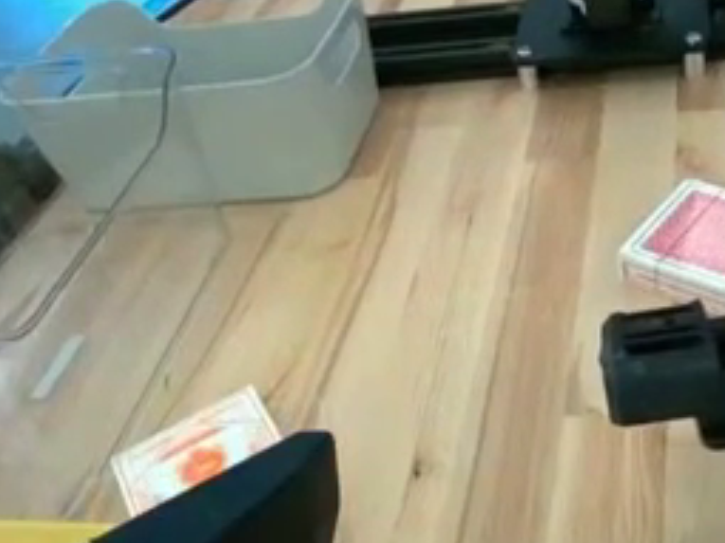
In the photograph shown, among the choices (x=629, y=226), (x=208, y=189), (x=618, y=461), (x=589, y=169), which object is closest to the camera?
(x=618, y=461)

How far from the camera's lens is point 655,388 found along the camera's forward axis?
24.9 centimetres

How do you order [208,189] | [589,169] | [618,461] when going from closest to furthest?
[618,461], [589,169], [208,189]

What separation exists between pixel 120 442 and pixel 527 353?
0.189m

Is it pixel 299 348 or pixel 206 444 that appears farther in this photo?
pixel 299 348

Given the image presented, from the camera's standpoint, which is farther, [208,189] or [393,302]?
[208,189]

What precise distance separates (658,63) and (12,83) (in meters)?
0.389

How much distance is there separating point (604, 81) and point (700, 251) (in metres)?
0.206

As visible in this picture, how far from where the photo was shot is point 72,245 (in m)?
0.589

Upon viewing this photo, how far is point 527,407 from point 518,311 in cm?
6.2

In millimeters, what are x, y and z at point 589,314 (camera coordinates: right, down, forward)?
(106, 20, 419)

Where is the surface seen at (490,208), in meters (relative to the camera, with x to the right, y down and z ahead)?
(0.071, -0.034, 0.505)

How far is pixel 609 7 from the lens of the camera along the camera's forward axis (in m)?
0.563

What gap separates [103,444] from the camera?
0.445 m

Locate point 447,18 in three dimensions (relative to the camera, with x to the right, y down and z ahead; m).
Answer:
(0.062, -0.178, 0.656)

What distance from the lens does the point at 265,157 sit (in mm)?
547

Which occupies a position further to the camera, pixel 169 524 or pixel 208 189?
pixel 208 189

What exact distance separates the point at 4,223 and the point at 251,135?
177 millimetres

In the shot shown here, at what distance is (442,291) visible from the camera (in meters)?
0.463

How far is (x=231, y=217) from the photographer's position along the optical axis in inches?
22.31

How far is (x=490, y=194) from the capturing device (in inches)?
20.24

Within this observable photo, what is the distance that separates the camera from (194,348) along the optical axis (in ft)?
1.584

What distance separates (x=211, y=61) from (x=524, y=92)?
0.214m
